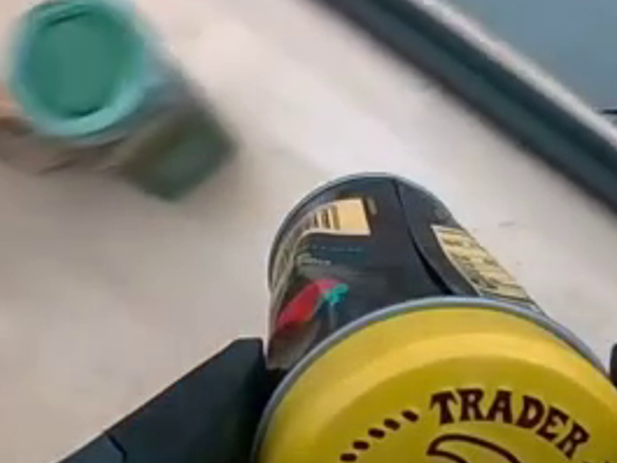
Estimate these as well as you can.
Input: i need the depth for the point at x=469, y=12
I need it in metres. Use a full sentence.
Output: The depth of the point at x=469, y=12 is 1.189 m.
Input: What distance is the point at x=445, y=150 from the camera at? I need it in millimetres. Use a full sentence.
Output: From the lens, the point at x=445, y=150 is about 320 mm away.
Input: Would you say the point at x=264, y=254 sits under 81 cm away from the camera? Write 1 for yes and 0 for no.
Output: 1
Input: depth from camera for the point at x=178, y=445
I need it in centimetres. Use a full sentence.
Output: In this image, the depth of the point at x=178, y=445 is roughly 7.3 cm.
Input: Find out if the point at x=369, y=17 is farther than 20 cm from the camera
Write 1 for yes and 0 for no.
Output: 1
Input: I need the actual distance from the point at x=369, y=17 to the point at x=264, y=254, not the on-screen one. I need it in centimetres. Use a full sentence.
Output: The distance from the point at x=369, y=17 to the point at x=264, y=254 is 11.0 cm.
